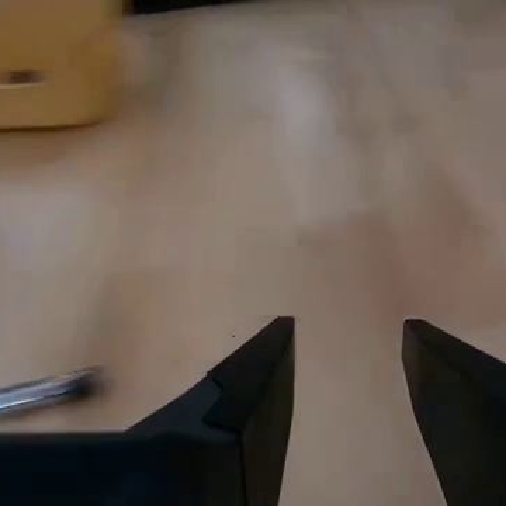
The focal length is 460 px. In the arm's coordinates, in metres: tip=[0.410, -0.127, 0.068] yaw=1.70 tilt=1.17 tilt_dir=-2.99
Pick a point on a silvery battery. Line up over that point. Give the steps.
Silvery battery: at (33, 394)
Going straight down, the gripper lands at: (343, 455)
Offset right in the image ≈ -0.119 m
Offset up in the image ≈ 0.024 m
Image right, in the arm's axes = (cos(yaw), sin(yaw)) = (cos(1.70), sin(1.70)) = (-0.129, 0.992)
Image up, in the arm's axes = (-sin(yaw), cos(yaw)) = (-0.992, -0.129)
Move = offset right × image right + offset up × image up = -0.119 × (-0.129, 0.992) + 0.024 × (-0.992, -0.129) = (-0.008, -0.121) m
Goal = tip + move = (0.410, -0.127) + (-0.008, -0.121) = (0.402, -0.248) m
Distance to move = √((-0.008)² + (-0.121)²) = 0.121 m
Lined up before moving (within 0.02 m)? 0.121 ≥ 0.02, so no
